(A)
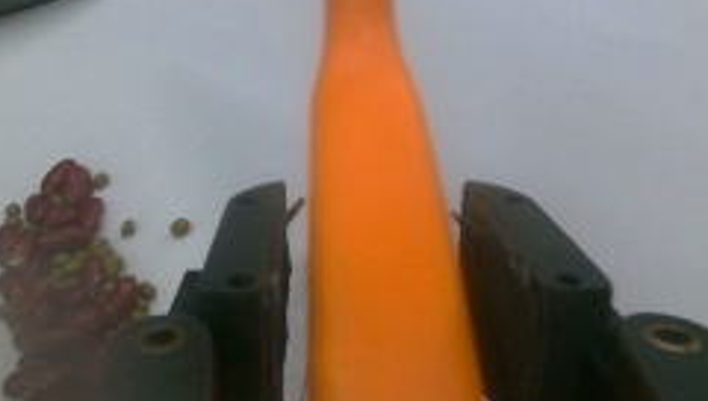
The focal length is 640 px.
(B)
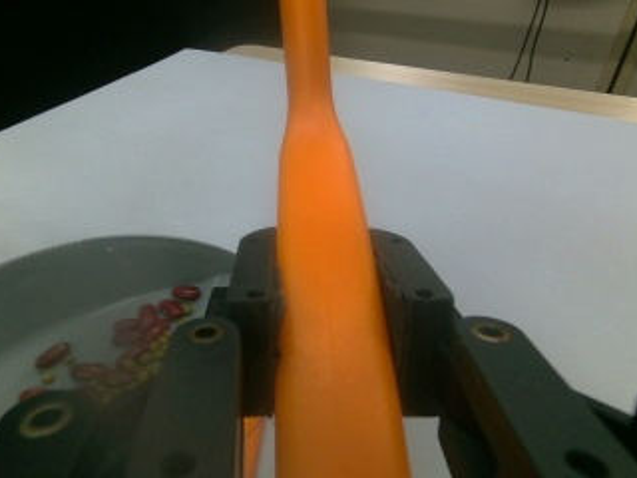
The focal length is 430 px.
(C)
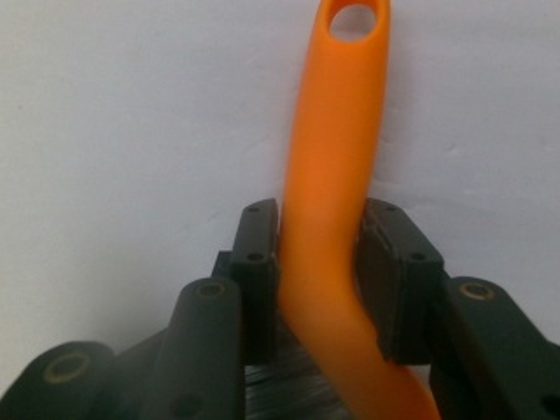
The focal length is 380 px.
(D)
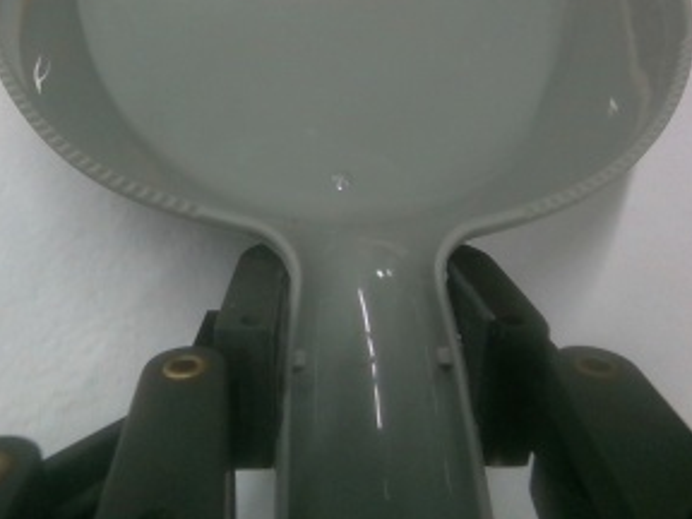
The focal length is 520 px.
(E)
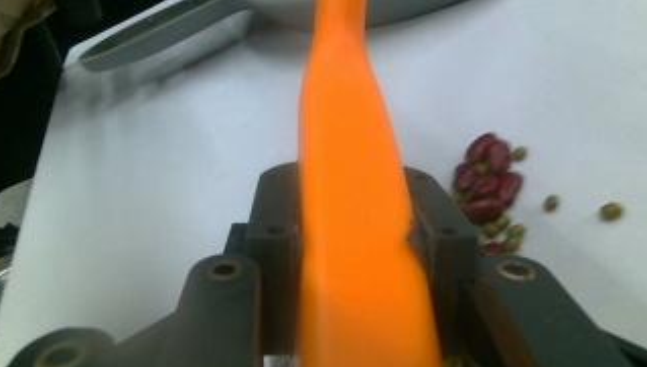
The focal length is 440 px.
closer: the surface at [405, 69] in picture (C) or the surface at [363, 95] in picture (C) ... the surface at [363, 95] in picture (C)
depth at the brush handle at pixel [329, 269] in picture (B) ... 4 in
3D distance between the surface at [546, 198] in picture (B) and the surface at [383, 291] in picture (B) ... 9 in
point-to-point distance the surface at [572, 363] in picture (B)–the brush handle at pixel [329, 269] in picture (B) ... 6 in
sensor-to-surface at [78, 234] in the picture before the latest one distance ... 6 in
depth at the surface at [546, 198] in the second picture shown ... 11 in
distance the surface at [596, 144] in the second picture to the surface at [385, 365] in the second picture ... 12 in
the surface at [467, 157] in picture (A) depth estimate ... 8 in
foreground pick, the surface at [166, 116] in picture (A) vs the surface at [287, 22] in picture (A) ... the surface at [166, 116] in picture (A)
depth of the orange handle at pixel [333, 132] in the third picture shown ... 3 in
